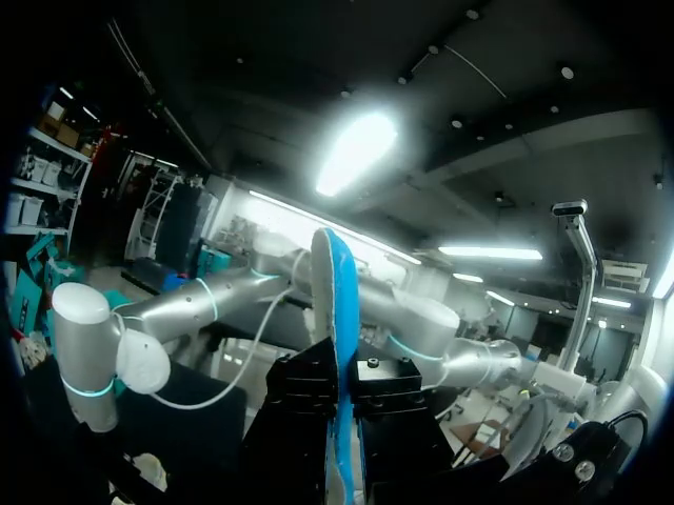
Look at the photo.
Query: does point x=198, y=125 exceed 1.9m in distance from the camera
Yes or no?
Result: Yes
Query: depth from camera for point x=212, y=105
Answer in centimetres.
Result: Point x=212, y=105 sits about 276.6cm away.
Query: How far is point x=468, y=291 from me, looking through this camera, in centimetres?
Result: Close to 657.7cm.
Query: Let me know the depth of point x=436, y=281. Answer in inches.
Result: The depth is 273.9in.
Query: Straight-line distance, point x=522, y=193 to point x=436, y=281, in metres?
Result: Close to 4.782m.
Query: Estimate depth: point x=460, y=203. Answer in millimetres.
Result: Approximately 3364mm.
